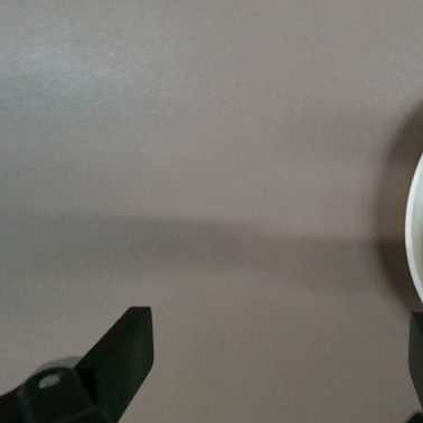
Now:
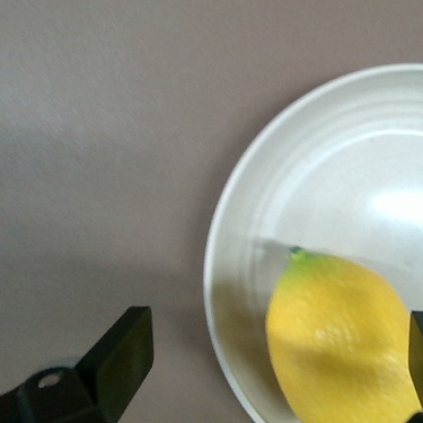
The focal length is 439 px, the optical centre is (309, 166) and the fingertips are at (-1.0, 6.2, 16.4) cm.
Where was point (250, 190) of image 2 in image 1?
out of view
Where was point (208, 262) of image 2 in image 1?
[407, 226]
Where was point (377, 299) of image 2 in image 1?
out of view
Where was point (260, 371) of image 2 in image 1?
out of view
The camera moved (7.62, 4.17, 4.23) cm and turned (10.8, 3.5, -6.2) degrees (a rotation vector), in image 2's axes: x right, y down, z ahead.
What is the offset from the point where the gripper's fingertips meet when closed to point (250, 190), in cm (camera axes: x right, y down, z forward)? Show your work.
Same point in image 1: out of view, so can't triangulate
Estimated depth ≈ 20.2 cm
Right of the camera = (x − centre x) × depth / focal length = (250 − 309) × 20.2 / 439 = -2.7 cm
Down from the camera = (y − centre y) × depth / focal length = (190 − 166) × 20.2 / 439 = 1.1 cm
From the fingertips = (right, down, depth) − fingertips = (-2.7, 1.1, 20.2) − (-1.0, 6.2, 16.4) = (-1.7, -5.1, 3.8) cm
Between the fingers? no
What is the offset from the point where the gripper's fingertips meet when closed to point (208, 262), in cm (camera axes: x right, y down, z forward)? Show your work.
Same point in image 1: (407, 226)
Lens distortion: small
Corrected for the turn = (407, 226) rotated by (-10.8, -3.5, 6.2) degrees = (371, 322)
Parallax in x = 371 − 208 = 163 px
Pixels from centre = 371 − 309 = 62 px
Depth = (focal length × move right − pixels from centre × move ahead) / parallax = (439 × 7.62 − 62 × 4.23) / 163 = (3345.18 − 262.26) / 163 = 3082.92 / 163 = 18.9 cm
Right of the camera = (x − centre x) × depth / focal length = (208 − 309) × 18.9 / 439 = -4.3 cm
Down from the camera = (y − centre y) × depth / focal length = (262 − 166) × 18.9 / 439 = 4.1 cm
From the fingertips = (right, down, depth) − fingertips = (-4.3, 4.1, 18.9) − (-1.0, 6.2, 16.4) = (-3.3, -2.1, 2.5) cm
Between the fingers? no
